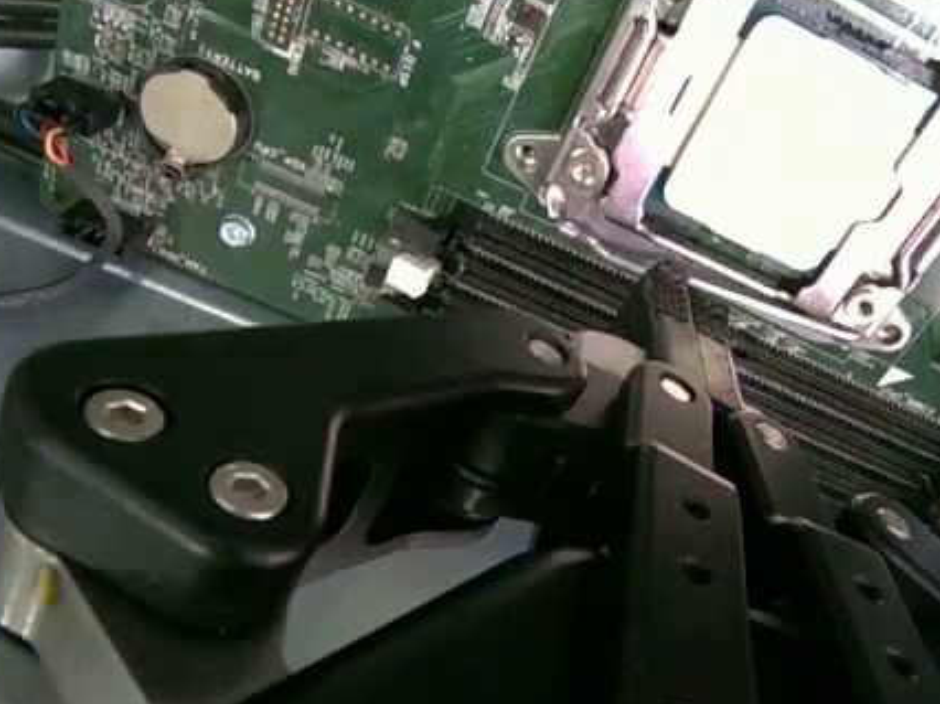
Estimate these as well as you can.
If you use the motherboard @ [376, 62] as a reference, is the cpu @ [817, 142] on the left or the right in the photo?
Answer: Right.
Reply with right or left: which side of the motherboard @ [376, 62] is the round coin cell battery @ [190, 113] on in the image?
Answer: Left.
The gripper's maximum opening is 0.054 m. Is the round coin cell battery @ [190, 113] too wide to go between the fingers? Yes or no?
Answer: No.
